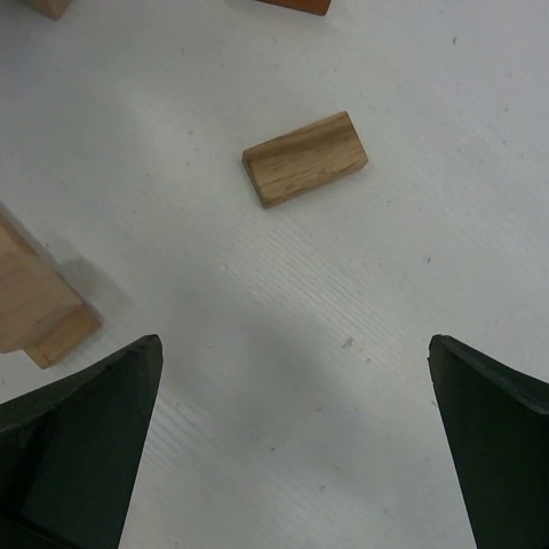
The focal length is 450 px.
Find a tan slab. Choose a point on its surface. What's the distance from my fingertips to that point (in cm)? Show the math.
Where the fingertips would meet: at (298, 336), depth ≈ 14.9 cm
Tan slab: at (305, 158), depth ≈ 23.0 cm
Ahead = object depth − fingertip depth = 23.0 − 14.9 = 8.1 cm
Right of the fingertips ≈ 0.3 cm
Down from the fingertips ≈ -8.1 cm
Total distance = √(ahead² + right² + down²) = √(8.1² + 0.3² + (-8.1)²) = 11.5 cm
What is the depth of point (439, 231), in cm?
25.4
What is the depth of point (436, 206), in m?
0.254
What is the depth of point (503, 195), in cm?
26.0
